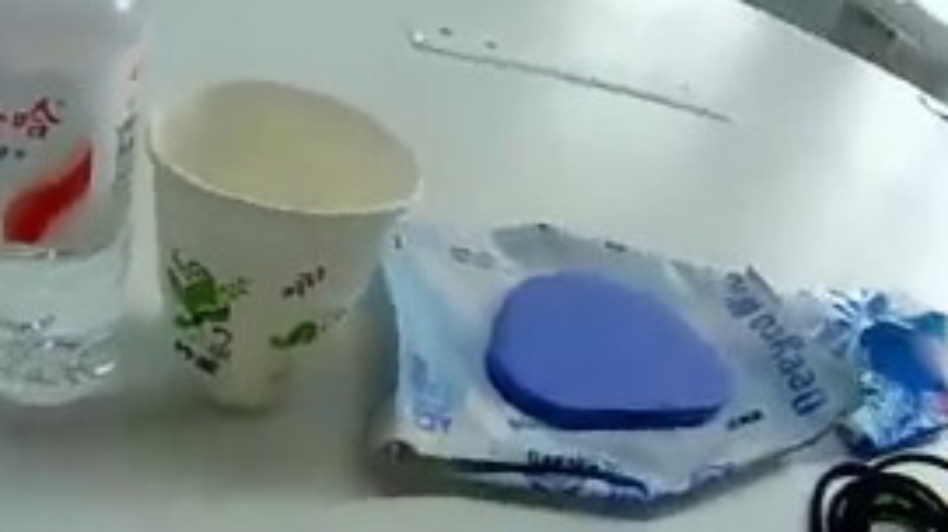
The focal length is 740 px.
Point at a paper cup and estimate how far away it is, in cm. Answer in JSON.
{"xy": [246, 148], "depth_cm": 21.1}
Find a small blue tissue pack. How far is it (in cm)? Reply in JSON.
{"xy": [736, 397], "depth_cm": 28.3}
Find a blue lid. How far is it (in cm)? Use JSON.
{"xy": [589, 351], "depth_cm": 26.9}
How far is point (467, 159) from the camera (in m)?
0.376
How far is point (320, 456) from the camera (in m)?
0.222
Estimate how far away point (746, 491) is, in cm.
25.6
